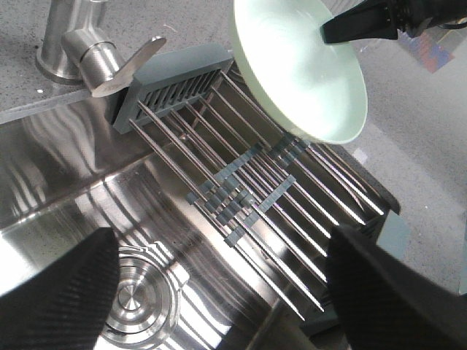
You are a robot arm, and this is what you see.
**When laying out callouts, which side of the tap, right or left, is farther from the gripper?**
left

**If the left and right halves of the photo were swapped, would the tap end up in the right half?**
yes

